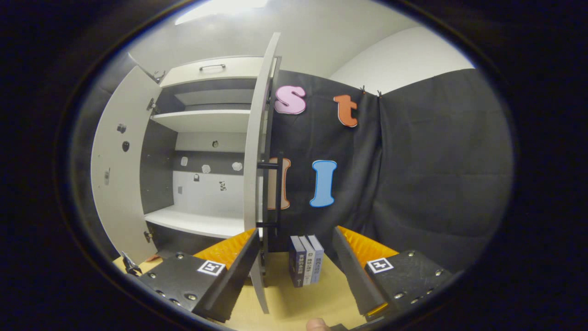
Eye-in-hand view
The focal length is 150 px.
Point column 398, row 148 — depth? 0.662 m
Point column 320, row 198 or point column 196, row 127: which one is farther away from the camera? point column 320, row 198
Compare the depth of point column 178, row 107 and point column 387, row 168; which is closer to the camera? point column 178, row 107
